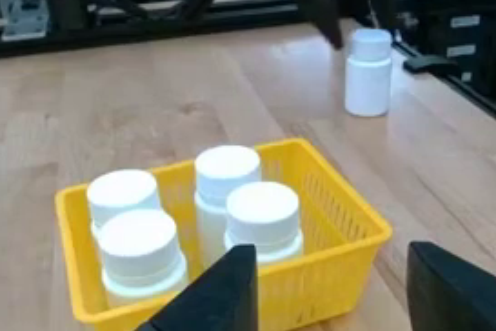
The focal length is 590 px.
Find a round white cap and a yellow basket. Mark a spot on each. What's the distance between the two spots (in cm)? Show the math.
Round white cap: pixel (262, 204), depth ~ 27.8 cm
Yellow basket: pixel (311, 288), depth ~ 28.1 cm
Offset across the image ~ 4.6 cm
Depth offset = 28.1 - 27.8 = 0.3 cm
Distance = sqrt(offset across the image**2 + depth offset**2) = sqrt(4.6**2 + 0.3**2) = 4.6 cm
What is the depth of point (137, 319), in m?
0.246
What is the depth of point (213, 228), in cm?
30.3
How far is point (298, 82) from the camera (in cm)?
59.3
